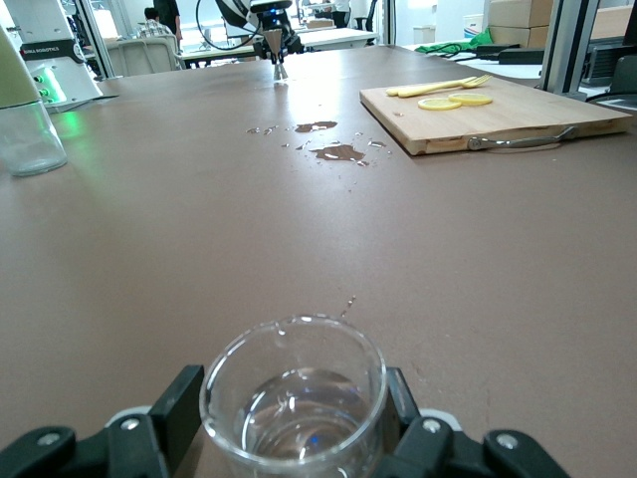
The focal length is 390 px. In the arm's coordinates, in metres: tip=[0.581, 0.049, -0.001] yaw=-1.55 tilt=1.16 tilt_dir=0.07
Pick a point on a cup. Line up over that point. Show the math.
Cup: at (293, 395)
Where the gripper would land: (295, 381)
Gap right in the image ~ 0.000 m
Gap up in the image ~ -0.008 m
Image right, in the arm's axes = (cos(yaw), sin(yaw)) = (cos(-1.55), sin(-1.55)) = (0.021, -1.000)
Image up, in the arm's axes = (-sin(yaw), cos(yaw)) = (1.000, 0.021)
Move = gap right * image right + gap up * image up = 0.000 * (0.021, -1.000) + (-0.008) * (1.000, 0.021) = (-0.008, 0.000) m
Goal = tip + move = (0.581, 0.049) + (-0.008, 0.000) = (0.573, 0.049) m
Distance to move = sqrt((-0.008)**2 + 0.000**2) = 0.008 m
Lined up already (within 0.02 m)? 0.008 < 0.02, so yes
